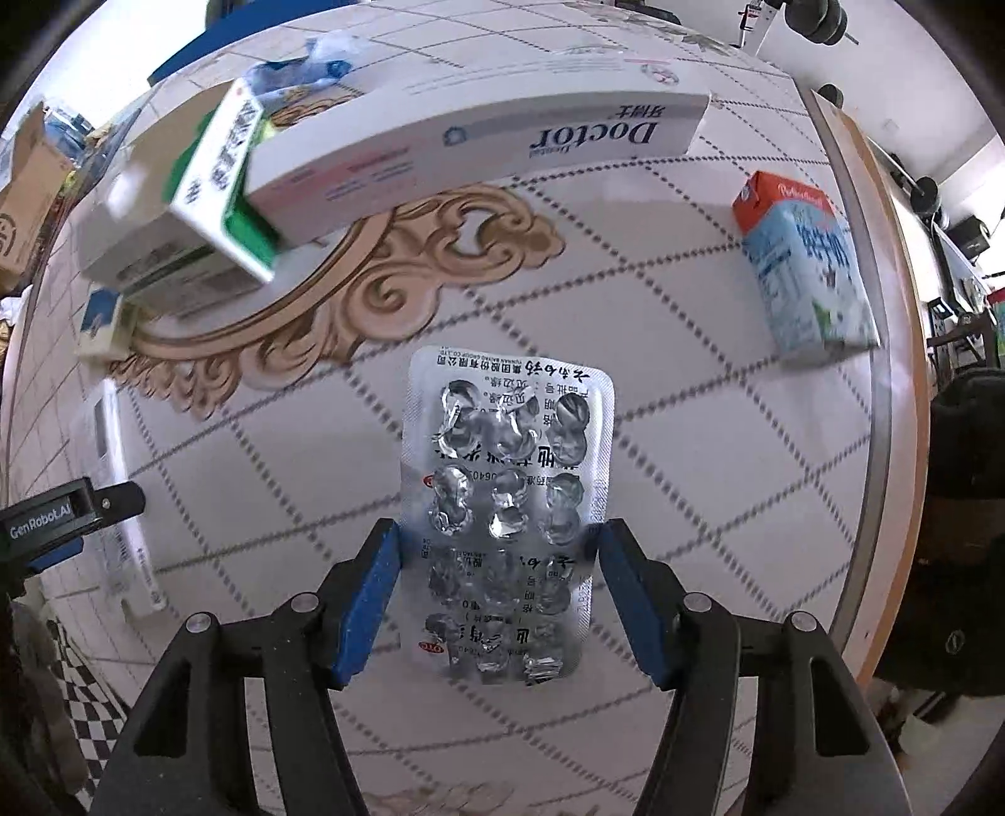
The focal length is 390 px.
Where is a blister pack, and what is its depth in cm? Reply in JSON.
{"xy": [504, 440], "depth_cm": 11.0}
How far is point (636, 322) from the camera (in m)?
0.15
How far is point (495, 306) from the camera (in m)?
0.16
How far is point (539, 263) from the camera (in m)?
0.16
